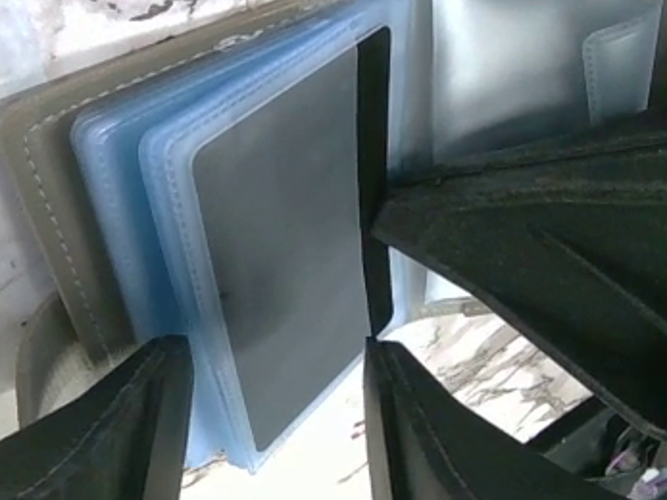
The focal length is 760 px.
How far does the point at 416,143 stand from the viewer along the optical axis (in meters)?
0.172

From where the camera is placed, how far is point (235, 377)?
155 millimetres

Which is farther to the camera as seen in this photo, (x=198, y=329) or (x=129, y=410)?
(x=198, y=329)

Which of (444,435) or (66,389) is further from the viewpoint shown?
(66,389)

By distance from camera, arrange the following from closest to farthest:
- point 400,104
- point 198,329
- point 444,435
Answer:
point 444,435 < point 198,329 < point 400,104

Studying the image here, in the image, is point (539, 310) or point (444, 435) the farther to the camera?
point (539, 310)

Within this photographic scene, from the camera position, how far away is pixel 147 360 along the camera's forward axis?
0.124 metres

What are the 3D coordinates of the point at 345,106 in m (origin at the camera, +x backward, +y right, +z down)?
(-0.150, 0.002, -0.028)

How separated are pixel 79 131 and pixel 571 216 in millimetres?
96

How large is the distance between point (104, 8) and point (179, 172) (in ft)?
0.095

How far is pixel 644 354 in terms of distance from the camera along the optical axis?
0.163 metres

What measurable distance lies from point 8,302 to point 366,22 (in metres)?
0.086

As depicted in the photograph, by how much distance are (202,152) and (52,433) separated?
2.00 inches

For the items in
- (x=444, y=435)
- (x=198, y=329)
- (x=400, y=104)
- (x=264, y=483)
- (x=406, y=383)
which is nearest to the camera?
(x=444, y=435)

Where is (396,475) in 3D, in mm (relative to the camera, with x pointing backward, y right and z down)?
(-107, 9, 32)

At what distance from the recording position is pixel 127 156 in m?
0.119

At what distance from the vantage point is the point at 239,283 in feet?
0.474

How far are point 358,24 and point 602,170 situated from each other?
5.5 cm

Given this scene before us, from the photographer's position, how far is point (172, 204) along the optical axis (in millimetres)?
123

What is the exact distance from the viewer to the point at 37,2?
11.3 cm

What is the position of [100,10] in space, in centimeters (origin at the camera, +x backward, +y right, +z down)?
(-11.9, -3.7, -3.8)

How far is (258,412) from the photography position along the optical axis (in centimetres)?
16.8
